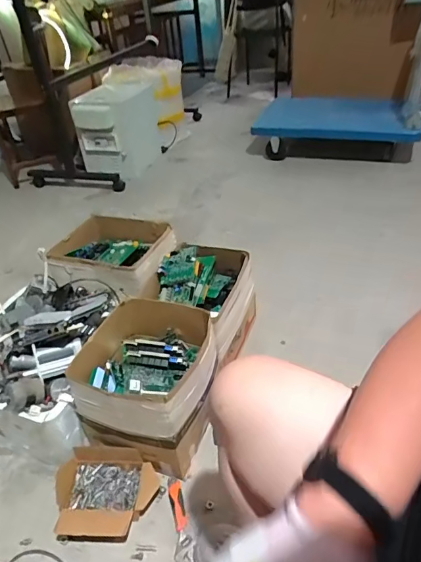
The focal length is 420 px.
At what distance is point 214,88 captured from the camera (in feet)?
8.270

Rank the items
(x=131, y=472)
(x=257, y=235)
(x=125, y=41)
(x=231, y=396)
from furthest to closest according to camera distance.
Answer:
1. (x=125, y=41)
2. (x=257, y=235)
3. (x=131, y=472)
4. (x=231, y=396)

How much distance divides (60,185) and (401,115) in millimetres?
1633

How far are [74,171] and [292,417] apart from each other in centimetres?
204.6

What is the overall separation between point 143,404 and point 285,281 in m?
1.067

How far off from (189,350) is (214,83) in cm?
193.3

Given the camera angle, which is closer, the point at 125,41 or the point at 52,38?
the point at 52,38

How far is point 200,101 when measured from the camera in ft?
8.476

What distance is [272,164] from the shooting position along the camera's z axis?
6.851 ft

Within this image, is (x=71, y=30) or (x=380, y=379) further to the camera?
(x=71, y=30)

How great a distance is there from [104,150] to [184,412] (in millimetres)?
1494

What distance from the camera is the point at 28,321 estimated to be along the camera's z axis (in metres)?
0.975

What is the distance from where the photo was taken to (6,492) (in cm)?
96.5

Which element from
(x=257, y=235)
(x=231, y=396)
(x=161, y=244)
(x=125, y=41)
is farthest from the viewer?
(x=125, y=41)

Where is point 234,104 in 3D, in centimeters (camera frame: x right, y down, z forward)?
(14.8, -108.1, 264.4)

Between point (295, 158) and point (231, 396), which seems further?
point (295, 158)

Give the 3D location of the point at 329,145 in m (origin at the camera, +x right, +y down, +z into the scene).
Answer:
(0.541, -0.612, 1.944)

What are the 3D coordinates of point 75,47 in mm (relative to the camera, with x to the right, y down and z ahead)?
(-669, -1161, 2139)

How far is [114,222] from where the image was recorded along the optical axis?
1270mm

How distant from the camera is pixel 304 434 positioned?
0.499m

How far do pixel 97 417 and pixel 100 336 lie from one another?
0.203 metres

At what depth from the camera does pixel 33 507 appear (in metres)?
0.956

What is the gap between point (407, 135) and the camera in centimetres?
192.6
